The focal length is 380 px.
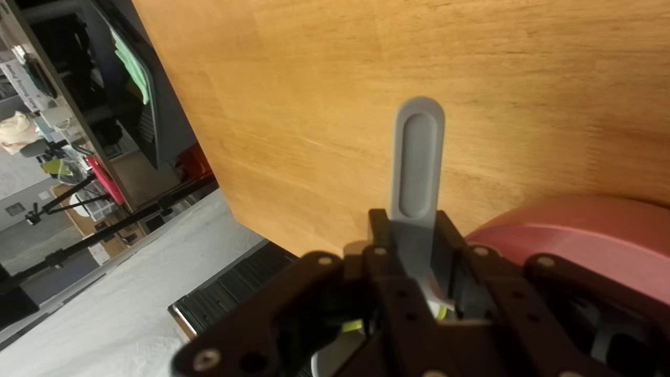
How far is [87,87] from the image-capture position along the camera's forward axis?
2349 mm

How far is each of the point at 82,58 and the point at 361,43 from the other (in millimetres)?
2514

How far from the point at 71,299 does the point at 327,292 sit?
5.948ft

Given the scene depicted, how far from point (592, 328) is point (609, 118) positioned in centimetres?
12.3

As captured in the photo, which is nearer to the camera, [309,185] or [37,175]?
[309,185]

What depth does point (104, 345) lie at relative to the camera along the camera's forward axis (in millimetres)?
1717

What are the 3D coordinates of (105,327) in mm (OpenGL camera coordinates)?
(-1007, -599, -1679)

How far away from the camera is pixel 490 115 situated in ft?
0.761

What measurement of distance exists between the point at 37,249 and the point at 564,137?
4964mm

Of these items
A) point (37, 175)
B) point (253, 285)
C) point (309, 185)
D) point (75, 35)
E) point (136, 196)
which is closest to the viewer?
point (309, 185)

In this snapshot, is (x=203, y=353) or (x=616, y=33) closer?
(x=203, y=353)

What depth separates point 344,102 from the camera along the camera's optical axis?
1.062 ft

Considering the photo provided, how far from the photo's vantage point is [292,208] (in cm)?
51.5

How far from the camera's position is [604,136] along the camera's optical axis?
7.60 inches

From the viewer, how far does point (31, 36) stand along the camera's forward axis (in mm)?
1736

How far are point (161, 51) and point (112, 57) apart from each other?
1.707 m

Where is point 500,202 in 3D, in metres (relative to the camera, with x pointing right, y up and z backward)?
(0.111, -0.008, -0.262)

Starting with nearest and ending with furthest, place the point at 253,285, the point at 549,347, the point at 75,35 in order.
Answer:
the point at 549,347, the point at 253,285, the point at 75,35

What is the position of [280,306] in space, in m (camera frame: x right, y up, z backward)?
(-0.014, -0.030, -0.099)

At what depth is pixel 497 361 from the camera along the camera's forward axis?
0.085m

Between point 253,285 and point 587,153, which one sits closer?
point 587,153

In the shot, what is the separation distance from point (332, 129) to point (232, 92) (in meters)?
0.174

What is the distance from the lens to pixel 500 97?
0.222 metres
